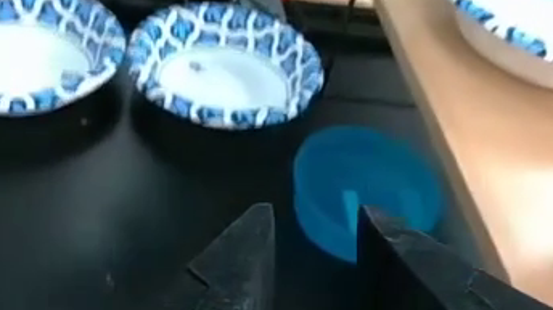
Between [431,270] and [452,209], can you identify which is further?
[452,209]

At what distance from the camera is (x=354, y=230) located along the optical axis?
16.30 inches

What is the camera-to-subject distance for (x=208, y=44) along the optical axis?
54.3cm

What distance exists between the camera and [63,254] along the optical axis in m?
0.358

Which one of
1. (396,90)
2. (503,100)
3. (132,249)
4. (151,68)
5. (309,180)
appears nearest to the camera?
(503,100)

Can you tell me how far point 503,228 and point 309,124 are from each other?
27.4 centimetres

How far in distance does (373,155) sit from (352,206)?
0.049 meters

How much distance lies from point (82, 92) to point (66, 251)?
133 mm

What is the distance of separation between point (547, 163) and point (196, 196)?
25.0cm

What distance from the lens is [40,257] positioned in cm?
35.3

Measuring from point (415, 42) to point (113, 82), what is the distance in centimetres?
28.6

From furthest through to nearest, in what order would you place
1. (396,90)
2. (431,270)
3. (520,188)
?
(396,90), (520,188), (431,270)

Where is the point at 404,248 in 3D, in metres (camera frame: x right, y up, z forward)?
(0.020, -0.015, 0.084)

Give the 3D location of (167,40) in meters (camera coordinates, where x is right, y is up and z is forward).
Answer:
(-0.107, 0.113, 0.512)

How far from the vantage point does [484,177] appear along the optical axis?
273 mm

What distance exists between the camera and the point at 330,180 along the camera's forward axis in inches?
17.40

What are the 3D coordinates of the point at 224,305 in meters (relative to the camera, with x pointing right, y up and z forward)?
(-0.006, -0.019, 0.064)

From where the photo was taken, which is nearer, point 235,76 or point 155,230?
point 155,230

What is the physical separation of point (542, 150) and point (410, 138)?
219 millimetres

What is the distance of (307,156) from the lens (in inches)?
16.43

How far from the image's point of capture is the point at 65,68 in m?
0.480

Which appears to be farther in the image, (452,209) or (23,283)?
(452,209)

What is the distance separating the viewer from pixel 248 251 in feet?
0.265
